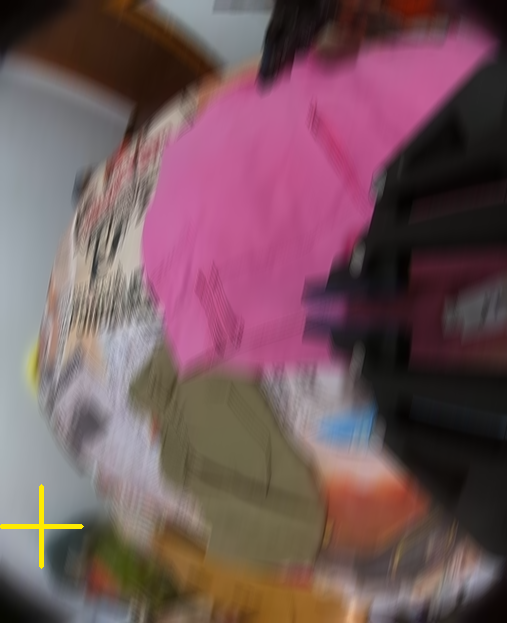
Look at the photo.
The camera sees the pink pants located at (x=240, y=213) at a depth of 138 mm.
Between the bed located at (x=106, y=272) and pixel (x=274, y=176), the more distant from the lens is the bed located at (x=106, y=272).
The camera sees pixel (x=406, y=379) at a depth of 53 mm.
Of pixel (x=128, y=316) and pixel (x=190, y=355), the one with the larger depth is pixel (x=128, y=316).
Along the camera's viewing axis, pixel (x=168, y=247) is 175 mm out.
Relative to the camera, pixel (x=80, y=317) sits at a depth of 359 mm.
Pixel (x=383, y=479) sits 126 mm from the camera.
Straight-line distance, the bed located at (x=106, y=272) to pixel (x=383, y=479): 455 mm.
